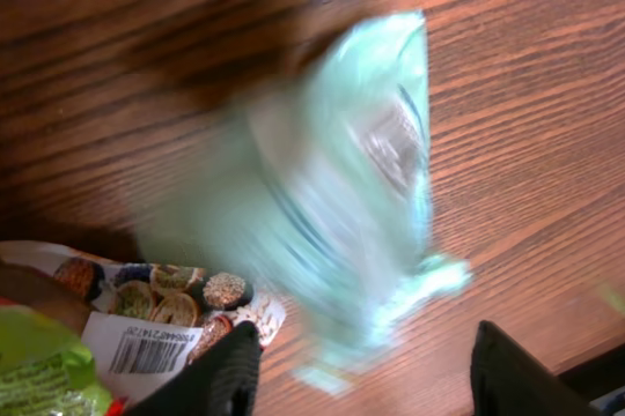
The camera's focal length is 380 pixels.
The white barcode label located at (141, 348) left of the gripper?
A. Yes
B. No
A.
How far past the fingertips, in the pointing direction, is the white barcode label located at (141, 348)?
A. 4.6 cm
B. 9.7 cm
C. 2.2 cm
C.
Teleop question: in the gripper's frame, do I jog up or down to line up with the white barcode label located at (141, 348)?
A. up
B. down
B.
